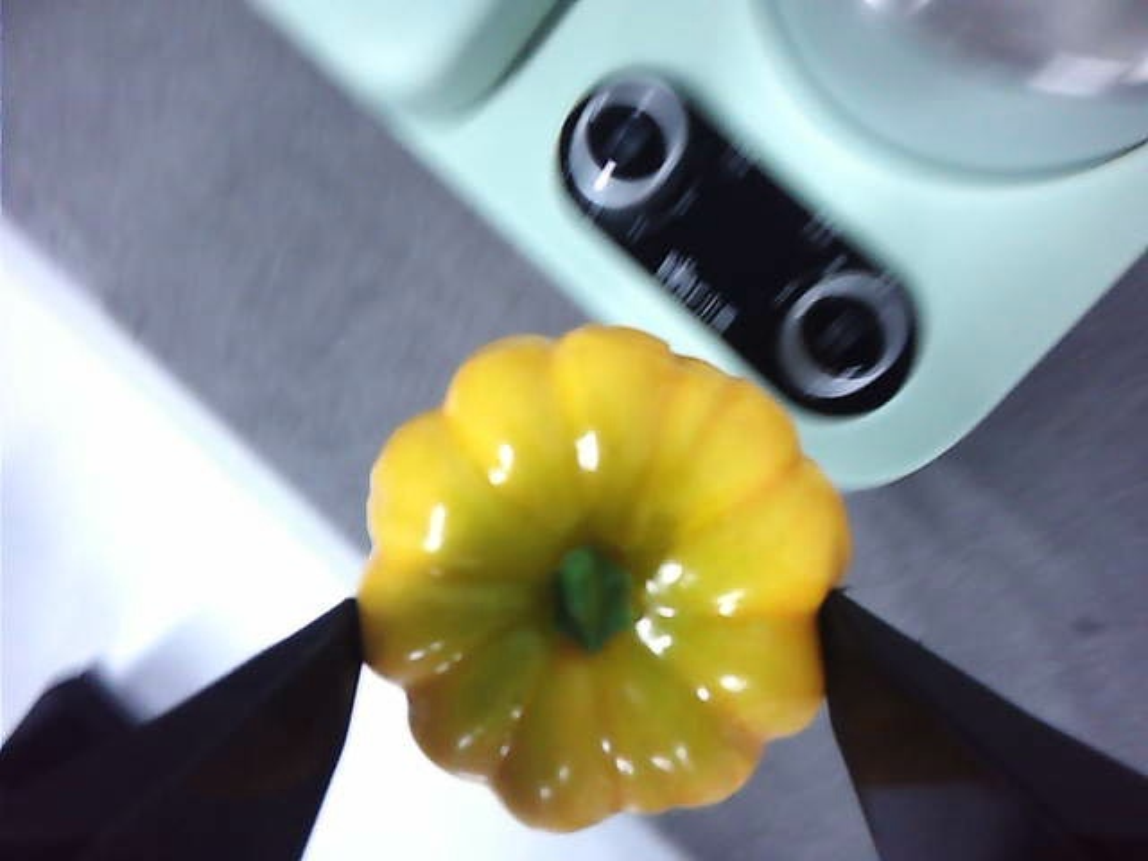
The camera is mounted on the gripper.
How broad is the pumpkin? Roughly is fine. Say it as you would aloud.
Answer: Six centimetres
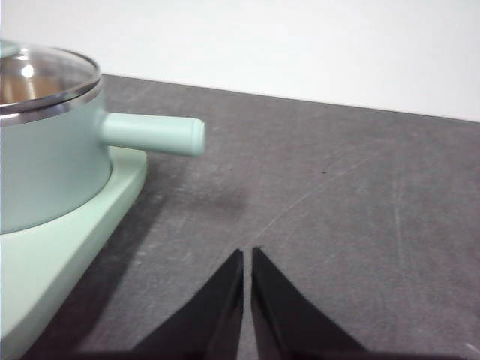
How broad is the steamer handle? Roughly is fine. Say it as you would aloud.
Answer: Three centimetres
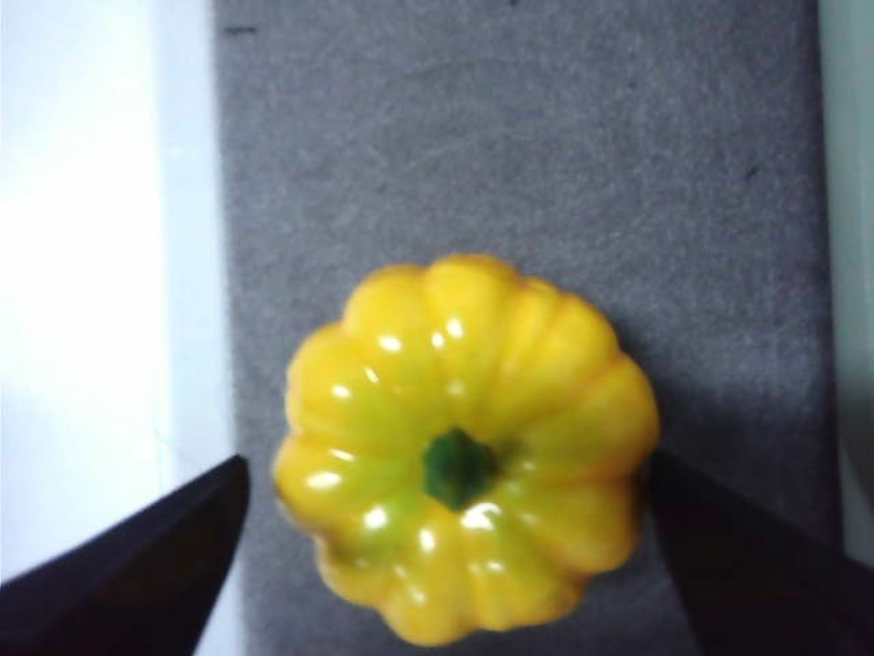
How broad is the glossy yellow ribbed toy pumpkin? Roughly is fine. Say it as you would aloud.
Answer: Seven centimetres
